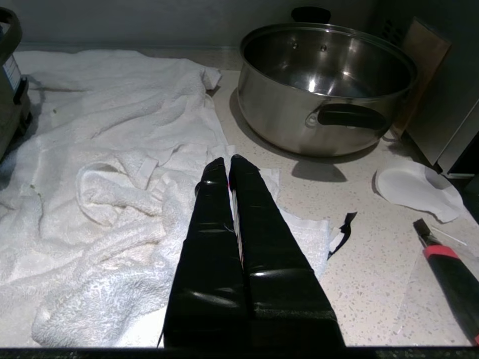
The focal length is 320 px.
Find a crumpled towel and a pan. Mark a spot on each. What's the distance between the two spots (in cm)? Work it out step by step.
Crumpled towel: at (110, 189), depth ≈ 37.6 cm
Pan: at (325, 85), depth ≈ 53.0 cm
Gap in the image plane ≈ 34.9 cm
Depth gap = 53.0 − 37.6 = 15.4 cm
Total distance = √(gap in the image plane² + depth gap²) = √(34.9² + 15.4²) = 38.1 cm
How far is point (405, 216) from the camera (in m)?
0.38
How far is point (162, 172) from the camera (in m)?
0.39
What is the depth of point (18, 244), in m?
0.33
